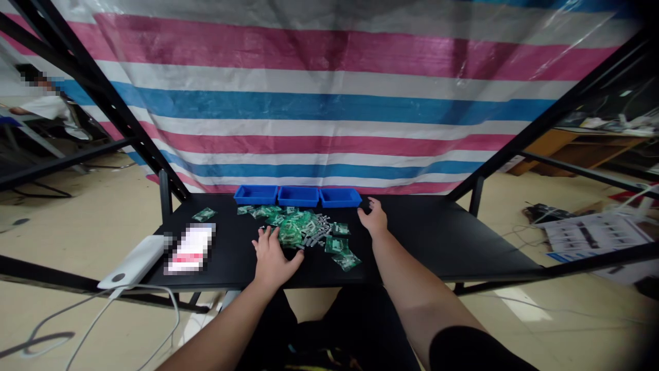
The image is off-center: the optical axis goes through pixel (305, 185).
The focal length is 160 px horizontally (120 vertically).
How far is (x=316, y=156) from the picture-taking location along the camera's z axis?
0.526 meters

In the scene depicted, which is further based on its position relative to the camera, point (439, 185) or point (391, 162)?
point (439, 185)

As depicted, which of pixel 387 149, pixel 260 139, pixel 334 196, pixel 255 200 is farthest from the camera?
pixel 334 196

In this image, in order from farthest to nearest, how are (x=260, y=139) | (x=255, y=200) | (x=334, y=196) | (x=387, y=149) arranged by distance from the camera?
(x=334, y=196) → (x=255, y=200) → (x=387, y=149) → (x=260, y=139)

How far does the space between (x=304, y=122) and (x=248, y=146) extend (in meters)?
0.184

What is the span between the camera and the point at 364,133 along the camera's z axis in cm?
47.5

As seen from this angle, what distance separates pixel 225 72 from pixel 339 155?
38.7cm

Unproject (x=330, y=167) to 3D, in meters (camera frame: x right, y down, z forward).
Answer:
(0.091, -0.084, 0.576)

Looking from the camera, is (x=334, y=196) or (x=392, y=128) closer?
(x=392, y=128)

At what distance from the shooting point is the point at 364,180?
0.638 metres

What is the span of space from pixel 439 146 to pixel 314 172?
1.356ft

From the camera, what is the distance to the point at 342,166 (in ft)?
1.890

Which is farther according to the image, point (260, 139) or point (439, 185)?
point (439, 185)

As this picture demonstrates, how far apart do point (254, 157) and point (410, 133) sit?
0.481 metres

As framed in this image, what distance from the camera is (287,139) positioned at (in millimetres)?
467

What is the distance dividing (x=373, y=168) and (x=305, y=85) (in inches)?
15.61

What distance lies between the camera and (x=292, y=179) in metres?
0.611

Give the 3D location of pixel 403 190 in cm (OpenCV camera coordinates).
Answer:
(44.0, 3.0, 71.8)

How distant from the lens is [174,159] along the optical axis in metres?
0.608

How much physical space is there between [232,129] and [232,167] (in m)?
0.175

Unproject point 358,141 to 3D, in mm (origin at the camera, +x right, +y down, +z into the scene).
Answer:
(164, -175, 491)

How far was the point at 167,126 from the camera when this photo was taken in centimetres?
42.6

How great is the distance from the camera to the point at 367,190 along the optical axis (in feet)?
2.219
